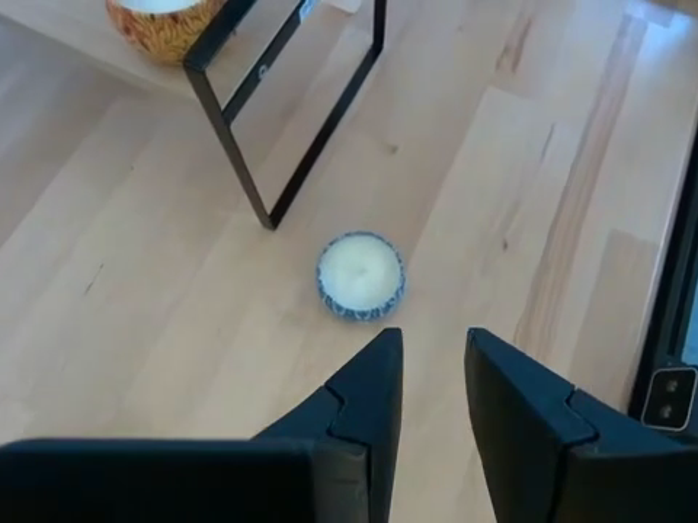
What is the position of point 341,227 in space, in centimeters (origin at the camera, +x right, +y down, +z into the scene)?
(-0.5, -2.7, 37.2)

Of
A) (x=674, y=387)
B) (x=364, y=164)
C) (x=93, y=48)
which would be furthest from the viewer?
(x=364, y=164)

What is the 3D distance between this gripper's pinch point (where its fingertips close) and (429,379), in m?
0.237

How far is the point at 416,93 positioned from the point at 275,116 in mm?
125

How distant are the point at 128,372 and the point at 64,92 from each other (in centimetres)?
24.8

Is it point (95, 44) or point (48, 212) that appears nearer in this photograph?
point (95, 44)

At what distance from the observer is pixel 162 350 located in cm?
34.3

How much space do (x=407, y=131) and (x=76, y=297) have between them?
287mm

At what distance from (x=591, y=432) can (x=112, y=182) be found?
1.325 feet

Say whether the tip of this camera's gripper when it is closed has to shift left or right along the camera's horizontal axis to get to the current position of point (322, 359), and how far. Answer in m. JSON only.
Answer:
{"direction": "left", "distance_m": 0.038}

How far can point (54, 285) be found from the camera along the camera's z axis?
360mm

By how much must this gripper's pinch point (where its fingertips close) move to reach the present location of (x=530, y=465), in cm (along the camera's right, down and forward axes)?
(0.7, 1.0, -4.2)

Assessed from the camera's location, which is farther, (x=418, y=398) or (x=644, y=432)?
(x=418, y=398)

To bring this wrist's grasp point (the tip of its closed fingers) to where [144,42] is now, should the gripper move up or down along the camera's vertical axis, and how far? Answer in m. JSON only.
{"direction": "up", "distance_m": 0.120}

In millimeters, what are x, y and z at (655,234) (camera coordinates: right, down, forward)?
(254, -22, 369)

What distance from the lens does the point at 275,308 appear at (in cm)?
35.2

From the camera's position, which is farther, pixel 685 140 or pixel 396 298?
pixel 685 140

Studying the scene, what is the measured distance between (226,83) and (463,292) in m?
0.219

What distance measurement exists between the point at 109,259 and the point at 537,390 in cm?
36.2

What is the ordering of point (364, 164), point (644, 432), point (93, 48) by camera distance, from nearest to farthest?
point (644, 432) < point (93, 48) < point (364, 164)

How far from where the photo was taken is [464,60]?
42.5 cm

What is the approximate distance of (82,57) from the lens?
0.253m

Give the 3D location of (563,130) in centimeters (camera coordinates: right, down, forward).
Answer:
(19.0, -11.6, 40.1)

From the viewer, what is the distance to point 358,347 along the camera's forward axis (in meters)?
0.342

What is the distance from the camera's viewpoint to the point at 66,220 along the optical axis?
1.237ft

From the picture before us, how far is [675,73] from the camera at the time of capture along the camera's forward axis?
0.422 meters

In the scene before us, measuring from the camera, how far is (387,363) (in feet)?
0.273
